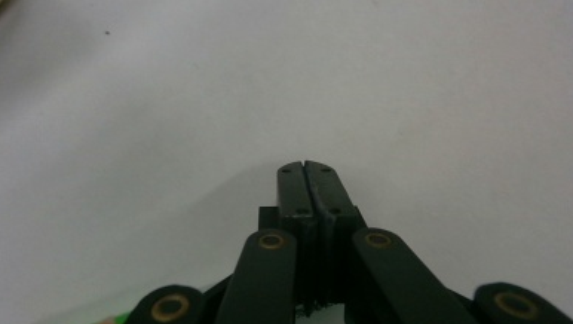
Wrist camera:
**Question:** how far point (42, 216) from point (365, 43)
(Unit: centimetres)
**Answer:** roughly 14.3 cm

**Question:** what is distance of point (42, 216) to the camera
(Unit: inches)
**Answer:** Close to 4.5 in.

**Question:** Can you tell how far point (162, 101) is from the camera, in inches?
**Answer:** 5.0 in.

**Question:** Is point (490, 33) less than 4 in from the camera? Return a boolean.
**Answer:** False

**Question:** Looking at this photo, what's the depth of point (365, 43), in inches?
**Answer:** Its depth is about 5.5 in.

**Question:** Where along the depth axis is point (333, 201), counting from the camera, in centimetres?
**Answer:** It's roughly 8.1 cm from the lens.

